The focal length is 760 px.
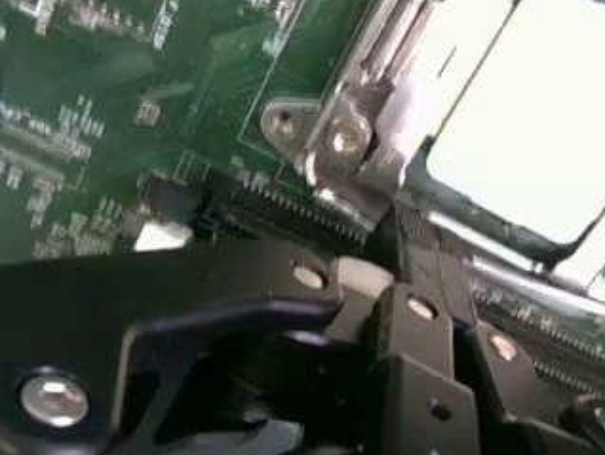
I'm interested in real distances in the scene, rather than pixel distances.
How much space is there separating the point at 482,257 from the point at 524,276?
0.43 inches

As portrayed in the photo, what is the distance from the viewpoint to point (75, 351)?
0.08 metres

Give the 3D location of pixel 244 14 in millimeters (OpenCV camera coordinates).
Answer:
(-11, -41, 152)

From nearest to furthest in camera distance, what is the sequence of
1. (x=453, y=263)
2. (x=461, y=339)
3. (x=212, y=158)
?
(x=461, y=339) → (x=453, y=263) → (x=212, y=158)

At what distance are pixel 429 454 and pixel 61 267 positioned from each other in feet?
0.15

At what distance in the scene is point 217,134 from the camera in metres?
0.16

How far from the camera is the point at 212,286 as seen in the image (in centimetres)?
9.7

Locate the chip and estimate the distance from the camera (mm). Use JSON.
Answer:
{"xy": [556, 111], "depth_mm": 147}

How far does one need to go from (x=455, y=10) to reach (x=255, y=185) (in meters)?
0.06

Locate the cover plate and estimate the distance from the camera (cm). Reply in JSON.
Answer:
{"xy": [385, 35], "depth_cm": 14.5}

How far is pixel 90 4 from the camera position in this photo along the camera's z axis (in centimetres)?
15.3

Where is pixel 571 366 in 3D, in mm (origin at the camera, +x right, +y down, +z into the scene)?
(66, 34, 179)

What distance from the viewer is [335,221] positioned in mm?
168

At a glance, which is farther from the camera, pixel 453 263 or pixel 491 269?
pixel 491 269

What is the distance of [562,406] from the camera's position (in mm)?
113

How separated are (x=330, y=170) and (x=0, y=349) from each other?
0.318 ft

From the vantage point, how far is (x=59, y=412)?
2.70 inches

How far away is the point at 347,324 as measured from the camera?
112 mm

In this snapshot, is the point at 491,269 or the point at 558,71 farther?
the point at 491,269
